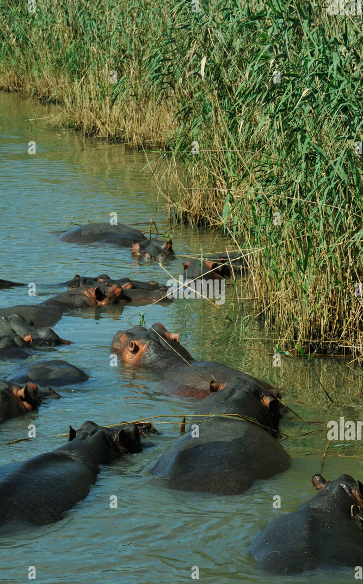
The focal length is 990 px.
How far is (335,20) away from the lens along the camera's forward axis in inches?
246

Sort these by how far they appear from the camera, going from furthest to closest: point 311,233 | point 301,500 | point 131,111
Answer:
1. point 131,111
2. point 311,233
3. point 301,500

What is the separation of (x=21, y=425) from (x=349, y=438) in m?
1.78

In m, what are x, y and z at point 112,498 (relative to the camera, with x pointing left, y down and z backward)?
(0.30, 0.92, -4.39)

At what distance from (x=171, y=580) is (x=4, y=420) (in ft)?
6.61

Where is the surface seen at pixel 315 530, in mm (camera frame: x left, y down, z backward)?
(-500, 887, -3661)

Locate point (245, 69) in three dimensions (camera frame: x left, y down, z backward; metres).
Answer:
(-0.54, -1.87, -8.39)

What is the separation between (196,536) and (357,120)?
2648mm

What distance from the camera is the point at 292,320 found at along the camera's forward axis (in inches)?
257

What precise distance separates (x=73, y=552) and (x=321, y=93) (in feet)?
10.3

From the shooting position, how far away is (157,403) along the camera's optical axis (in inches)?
229

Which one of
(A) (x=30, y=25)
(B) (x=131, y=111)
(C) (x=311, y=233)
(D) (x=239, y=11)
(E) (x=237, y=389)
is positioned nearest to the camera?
(E) (x=237, y=389)

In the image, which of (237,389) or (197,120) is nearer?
(237,389)

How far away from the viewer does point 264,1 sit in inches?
264

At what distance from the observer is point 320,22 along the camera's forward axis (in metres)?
6.45

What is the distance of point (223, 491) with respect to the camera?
442 centimetres

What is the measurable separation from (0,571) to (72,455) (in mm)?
1023

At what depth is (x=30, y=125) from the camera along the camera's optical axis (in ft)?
54.1

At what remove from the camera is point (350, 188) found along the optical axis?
5779 mm

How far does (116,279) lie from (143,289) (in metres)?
0.43

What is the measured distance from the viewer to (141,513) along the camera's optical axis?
4.27m

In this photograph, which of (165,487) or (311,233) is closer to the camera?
(165,487)

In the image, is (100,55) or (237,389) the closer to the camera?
(237,389)
